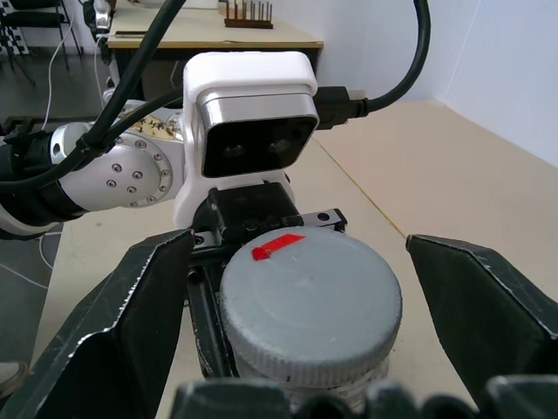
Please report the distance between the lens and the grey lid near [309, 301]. 0.088 meters.
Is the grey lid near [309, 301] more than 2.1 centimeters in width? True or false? True.
